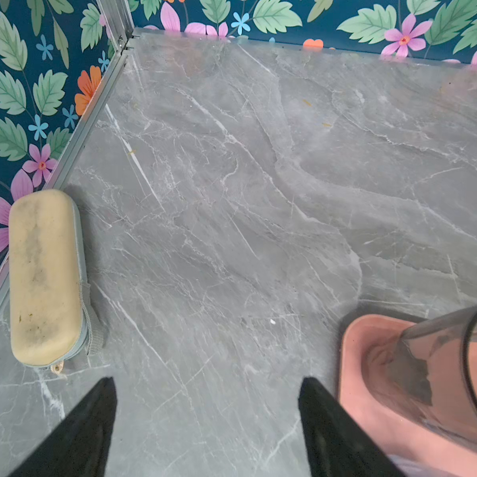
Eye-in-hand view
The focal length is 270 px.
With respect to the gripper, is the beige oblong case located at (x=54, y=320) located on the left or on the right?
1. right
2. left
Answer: 2.
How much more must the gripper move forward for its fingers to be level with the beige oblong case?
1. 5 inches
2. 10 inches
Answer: 1.
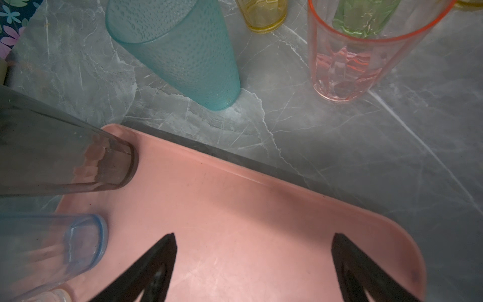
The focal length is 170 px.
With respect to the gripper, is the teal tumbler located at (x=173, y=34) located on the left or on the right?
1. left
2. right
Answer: 1.
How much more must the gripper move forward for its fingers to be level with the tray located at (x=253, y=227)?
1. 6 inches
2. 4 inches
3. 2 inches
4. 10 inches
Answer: 3.
